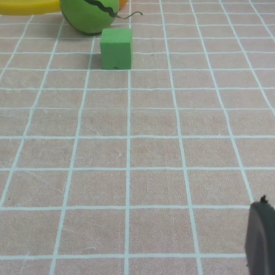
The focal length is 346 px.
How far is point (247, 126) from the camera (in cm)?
33.1
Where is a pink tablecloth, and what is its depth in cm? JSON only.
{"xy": [152, 152], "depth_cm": 30.5}
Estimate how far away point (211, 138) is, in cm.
31.9
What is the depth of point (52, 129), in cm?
32.7
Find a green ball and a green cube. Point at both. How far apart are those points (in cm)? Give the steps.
Green ball: pixel (88, 15), depth: about 43.0 cm
Green cube: pixel (115, 48), depth: about 38.7 cm
Offset in the image plane: about 6.4 cm
Depth offset = 43.0 - 38.7 = 4.3 cm
Total distance = sqrt(offset in the image plane^2 + depth offset^2) = sqrt(6.4^2 + 4.3^2) = 7.7 cm
